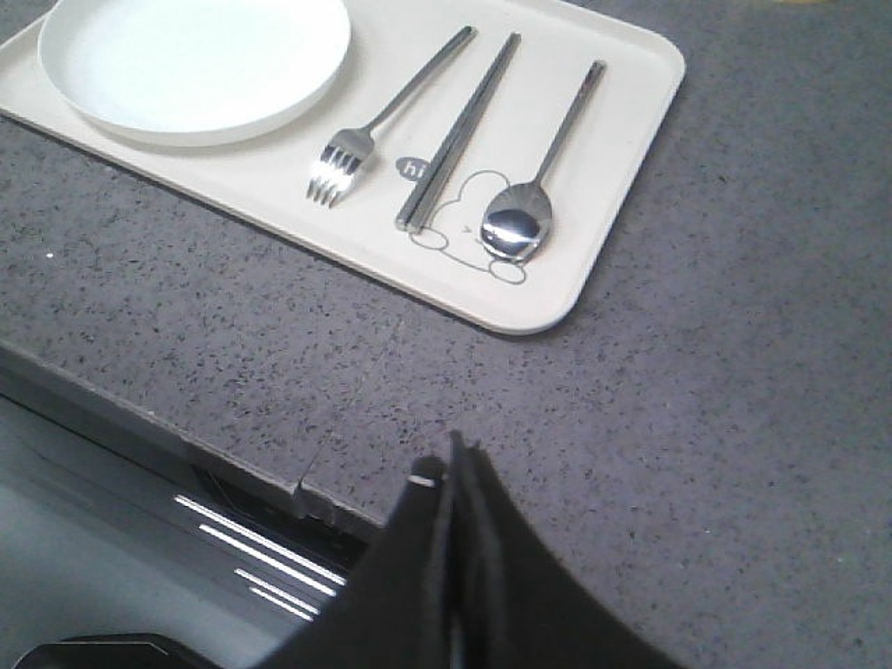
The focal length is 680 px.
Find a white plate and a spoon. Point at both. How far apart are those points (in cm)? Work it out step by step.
White plate: at (174, 73), depth ≈ 42.7 cm
Spoon: at (516, 229), depth ≈ 37.6 cm
Offset across the image ≈ 22.9 cm
Depth offset = 42.7 - 37.6 = 5.1 cm
Distance = √(offset across the image² + depth offset²) = √(22.9² + 5.1²) = 23.5 cm
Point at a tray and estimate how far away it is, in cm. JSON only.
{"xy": [255, 177], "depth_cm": 38.8}
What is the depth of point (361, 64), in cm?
44.6
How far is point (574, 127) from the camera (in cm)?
42.7
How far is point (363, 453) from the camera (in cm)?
30.5
